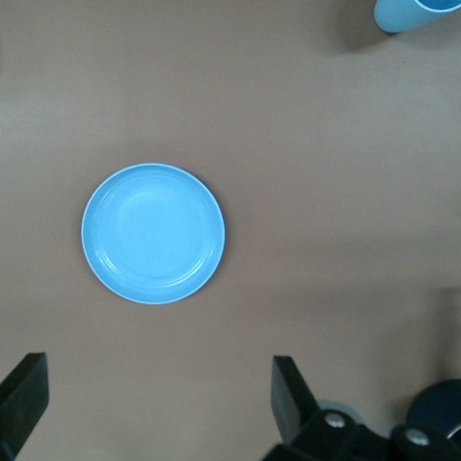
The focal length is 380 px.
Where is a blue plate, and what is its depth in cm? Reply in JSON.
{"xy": [152, 225], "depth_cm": 54.7}
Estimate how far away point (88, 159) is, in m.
0.541
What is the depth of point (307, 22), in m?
0.505
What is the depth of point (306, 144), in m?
0.531
